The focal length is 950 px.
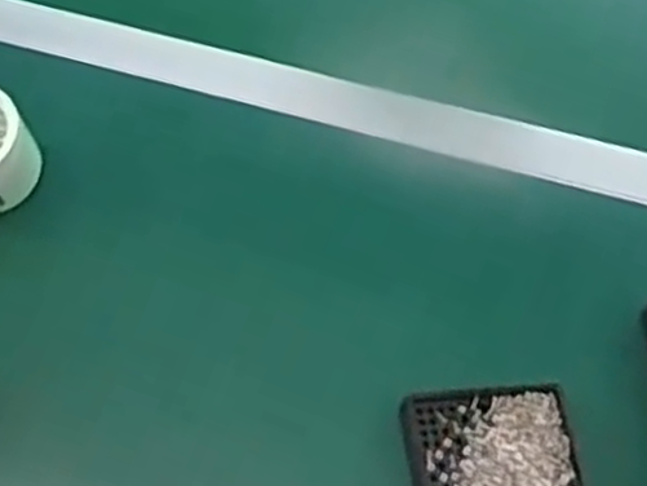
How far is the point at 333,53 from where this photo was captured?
114.0cm

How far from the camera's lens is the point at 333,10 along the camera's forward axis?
111.7cm

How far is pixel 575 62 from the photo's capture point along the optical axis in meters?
1.188

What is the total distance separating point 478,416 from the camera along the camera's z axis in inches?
21.77

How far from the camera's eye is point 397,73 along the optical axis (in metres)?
1.165

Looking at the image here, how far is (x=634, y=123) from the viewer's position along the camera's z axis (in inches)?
46.92

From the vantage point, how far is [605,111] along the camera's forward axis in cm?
119.8

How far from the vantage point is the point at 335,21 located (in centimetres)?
112.5
